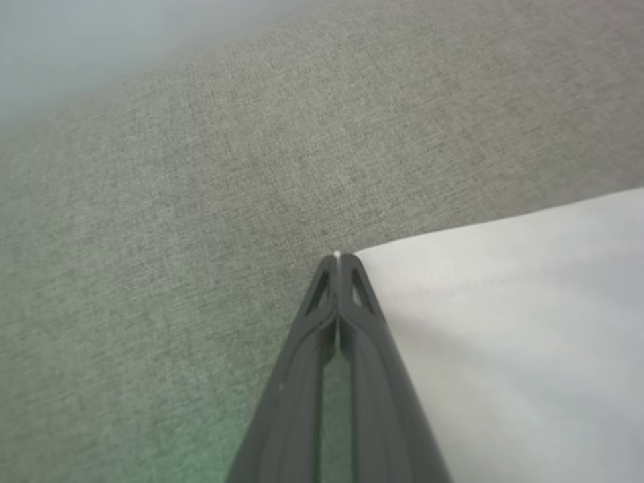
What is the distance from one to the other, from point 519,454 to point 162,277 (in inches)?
4.45

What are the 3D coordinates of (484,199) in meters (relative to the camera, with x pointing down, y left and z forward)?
(-0.013, -0.050, 0.098)

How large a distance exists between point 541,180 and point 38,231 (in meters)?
0.168

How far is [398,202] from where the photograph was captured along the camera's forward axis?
0.331 ft

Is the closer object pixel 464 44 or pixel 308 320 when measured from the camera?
pixel 308 320

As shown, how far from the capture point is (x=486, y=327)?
0.088m

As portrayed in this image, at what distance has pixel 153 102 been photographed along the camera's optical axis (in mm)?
127

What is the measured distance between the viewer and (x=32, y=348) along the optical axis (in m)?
0.098

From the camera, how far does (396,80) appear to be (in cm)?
11.7

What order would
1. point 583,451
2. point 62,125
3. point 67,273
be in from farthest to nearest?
point 62,125 → point 67,273 → point 583,451

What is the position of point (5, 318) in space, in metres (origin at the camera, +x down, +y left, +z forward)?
(0.025, 0.102, 0.102)

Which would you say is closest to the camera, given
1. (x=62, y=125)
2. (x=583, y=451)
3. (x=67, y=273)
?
(x=583, y=451)

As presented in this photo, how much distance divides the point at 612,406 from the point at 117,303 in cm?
14.4

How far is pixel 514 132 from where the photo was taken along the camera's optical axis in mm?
106

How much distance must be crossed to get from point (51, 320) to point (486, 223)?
0.138 meters

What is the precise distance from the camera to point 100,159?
0.120 metres

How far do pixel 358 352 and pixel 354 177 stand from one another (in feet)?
0.186

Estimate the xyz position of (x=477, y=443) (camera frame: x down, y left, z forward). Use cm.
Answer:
(5.5, -4.2, 8.2)

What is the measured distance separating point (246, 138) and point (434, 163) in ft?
0.211

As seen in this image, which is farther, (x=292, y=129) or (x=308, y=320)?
(x=292, y=129)

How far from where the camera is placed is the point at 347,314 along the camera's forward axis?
0.081m

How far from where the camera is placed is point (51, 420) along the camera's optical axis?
0.090 metres

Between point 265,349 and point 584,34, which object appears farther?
point 584,34
